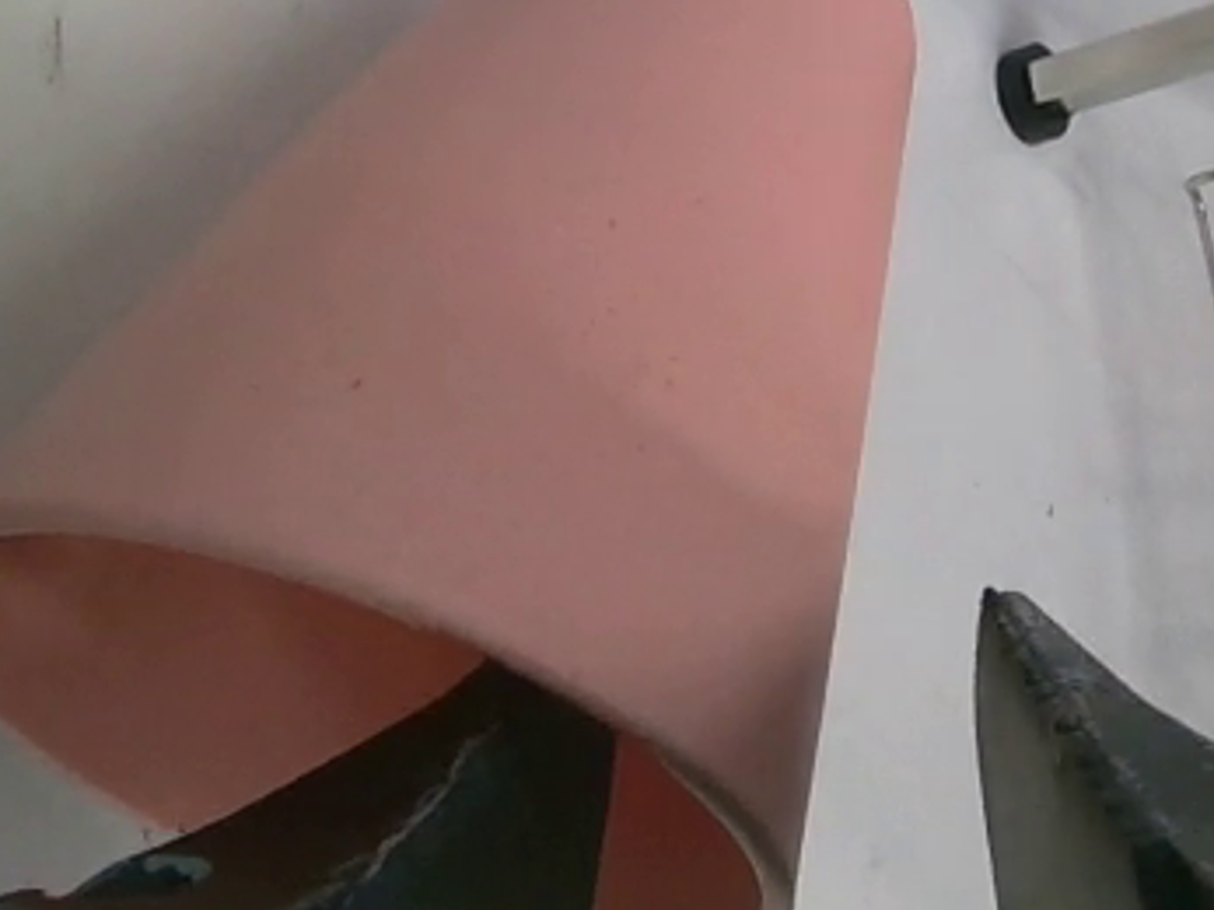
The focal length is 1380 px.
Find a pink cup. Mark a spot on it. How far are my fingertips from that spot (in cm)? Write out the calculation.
Where the fingertips would meet: pixel (803, 621), depth ≈ 14.9 cm
Pink cup: pixel (502, 386), depth ≈ 10.9 cm
Forward = object depth - fingertip depth = 10.9 - 14.9 = -4.0 cm
Right of the fingertips ≈ -2.4 cm
Down from the fingertips ≈ -2.3 cm
Distance = √(forward² + right² + down²) = √((-4.0)² + (-2.4)² + (-2.3)²) = 5.2 cm
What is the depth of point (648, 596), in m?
0.109
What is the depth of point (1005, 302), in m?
0.315
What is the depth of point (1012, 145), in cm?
32.7
